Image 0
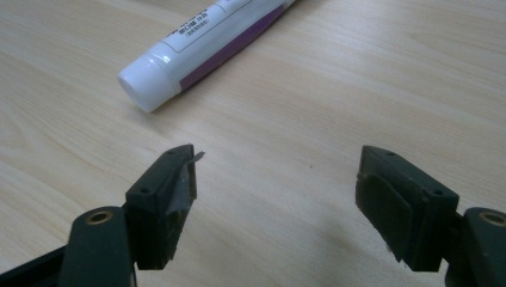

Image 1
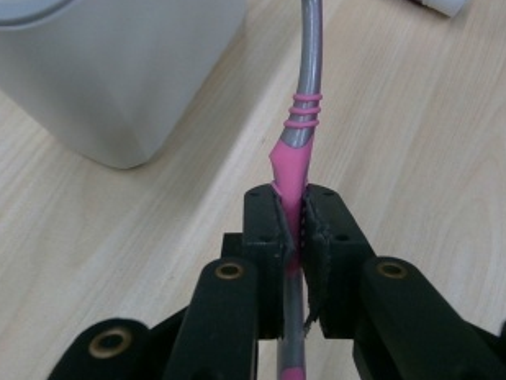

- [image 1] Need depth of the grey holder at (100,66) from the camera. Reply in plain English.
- Maybe 12.5 cm.
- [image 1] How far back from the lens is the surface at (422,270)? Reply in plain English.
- Roughly 18.4 cm from the viewpoint.
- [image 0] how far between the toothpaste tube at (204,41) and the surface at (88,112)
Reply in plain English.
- That's roughly 8.8 cm.
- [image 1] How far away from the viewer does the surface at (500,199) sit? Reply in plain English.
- About 19.8 cm.
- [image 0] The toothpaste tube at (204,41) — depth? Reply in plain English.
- The camera is 15.7 cm from the toothpaste tube at (204,41).
